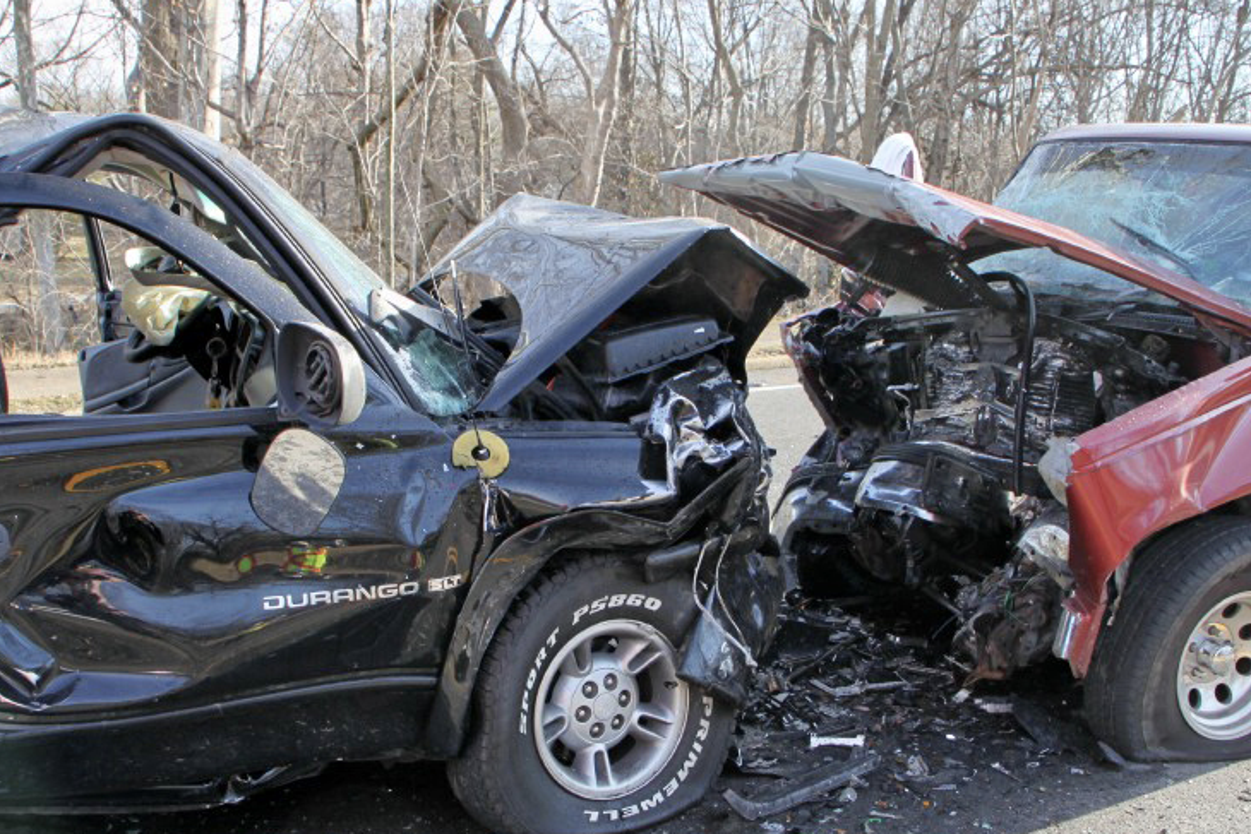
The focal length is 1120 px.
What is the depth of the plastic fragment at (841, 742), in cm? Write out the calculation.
Edges: (809, 742), (866, 741)
Physical size ~ 18.5 cm
Size in the image = sqrt((866 - 809)**2 + (742 - 741)**2) = 57 px
Depth = focal length * physical size / size in the image = 1120 * 18.5 / 57 = 363.5 cm
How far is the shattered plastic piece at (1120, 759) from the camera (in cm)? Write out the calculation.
Edges: (1095, 743), (1152, 770)
Physical size ~ 19.6 cm
Size in the image = sqrt((1152 - 1095)**2 + (770 - 743)**2) = 63 px
Depth = focal length * physical size / size in the image = 1120 * 19.6 / 63 = 348.4 cm
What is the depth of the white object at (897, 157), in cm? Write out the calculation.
Edges: (868, 164), (923, 164)
Physical size ~ 24.0 cm
Size in the image = 923 - 868 = 55 px
Depth = focal length * physical size / size in the image = 1120 * 24.0 / 55 = 488.7 cm
